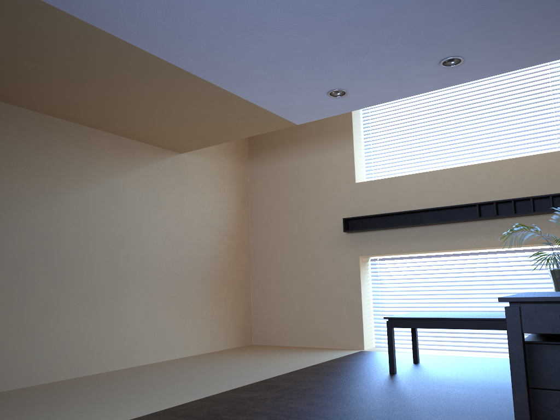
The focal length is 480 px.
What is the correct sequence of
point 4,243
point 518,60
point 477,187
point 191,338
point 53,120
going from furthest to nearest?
point 191,338
point 477,187
point 53,120
point 4,243
point 518,60

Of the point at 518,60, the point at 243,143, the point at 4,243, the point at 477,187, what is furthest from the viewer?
the point at 243,143

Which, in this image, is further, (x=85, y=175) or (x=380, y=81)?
(x=85, y=175)

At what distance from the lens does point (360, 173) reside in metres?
7.74

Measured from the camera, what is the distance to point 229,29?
3885 millimetres

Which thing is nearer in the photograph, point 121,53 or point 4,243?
point 121,53

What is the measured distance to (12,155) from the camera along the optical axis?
17.2ft

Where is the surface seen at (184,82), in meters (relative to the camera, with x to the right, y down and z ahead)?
(-0.96, -1.41, 4.85)

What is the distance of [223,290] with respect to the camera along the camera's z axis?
7.89 metres

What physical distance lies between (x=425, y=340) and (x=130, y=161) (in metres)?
4.89

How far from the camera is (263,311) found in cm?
829

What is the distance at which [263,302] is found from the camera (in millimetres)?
8315

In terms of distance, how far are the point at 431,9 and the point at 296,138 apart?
4.64 metres

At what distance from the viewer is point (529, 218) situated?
6.13 meters

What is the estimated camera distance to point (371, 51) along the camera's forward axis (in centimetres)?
433

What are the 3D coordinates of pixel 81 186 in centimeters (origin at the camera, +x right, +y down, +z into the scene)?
(-242, -44, 591)

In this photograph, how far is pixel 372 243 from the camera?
23.9ft

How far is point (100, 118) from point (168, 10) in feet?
8.44

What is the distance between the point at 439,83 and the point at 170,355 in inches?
195

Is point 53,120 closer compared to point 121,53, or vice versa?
point 121,53

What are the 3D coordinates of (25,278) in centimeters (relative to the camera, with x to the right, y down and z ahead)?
(-275, 60, 523)

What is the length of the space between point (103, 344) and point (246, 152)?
427 centimetres

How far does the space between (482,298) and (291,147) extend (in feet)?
12.6
